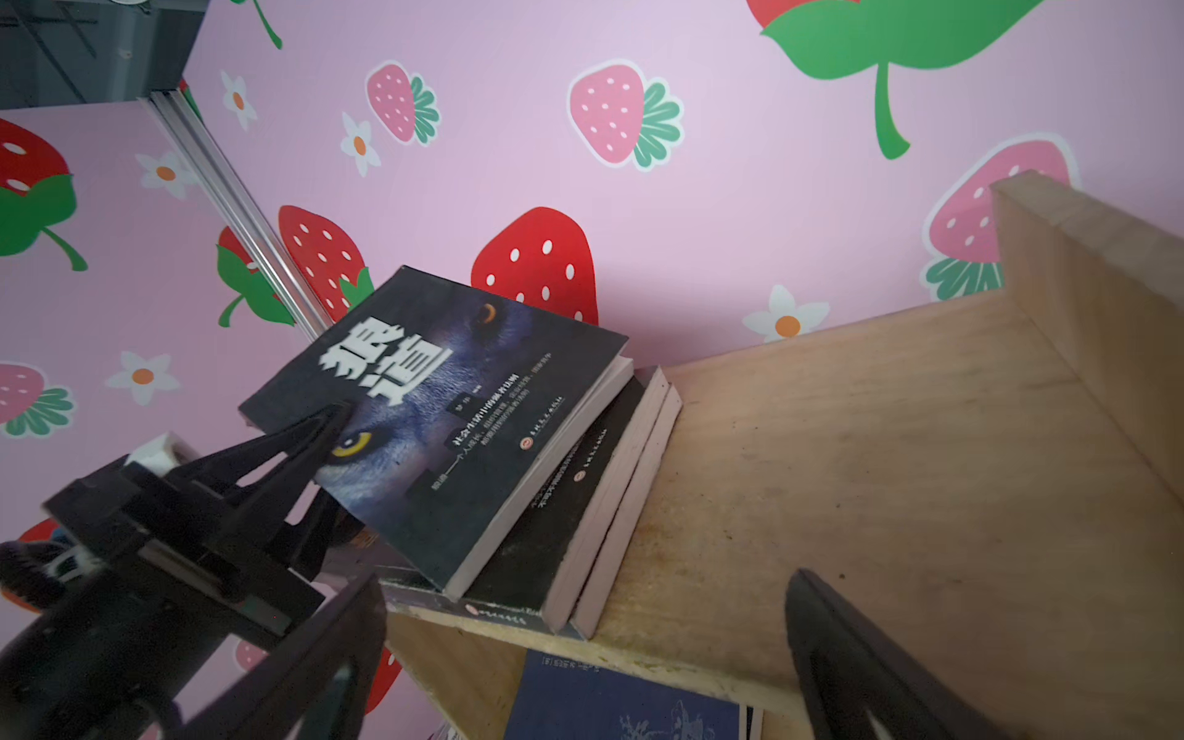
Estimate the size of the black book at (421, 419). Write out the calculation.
True size ≈ 13.1 cm
Endpoints: (345, 507), (523, 304)
Size in pixels = √((523 - 345)² + (507 - 304)²) = 270 px
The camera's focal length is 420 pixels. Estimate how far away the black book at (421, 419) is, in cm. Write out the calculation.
Distance from the camera = focal length × true size / size in pixels = 420 × 13.1 / 270 = 20.4 cm
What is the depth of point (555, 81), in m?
0.341
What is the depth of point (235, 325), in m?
0.592
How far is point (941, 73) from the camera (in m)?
0.236
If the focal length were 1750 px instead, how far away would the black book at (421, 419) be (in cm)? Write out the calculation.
Distance from the camera = focal length × true size / size in pixels = 1750 × 13.1 / 270 = 84.9 cm
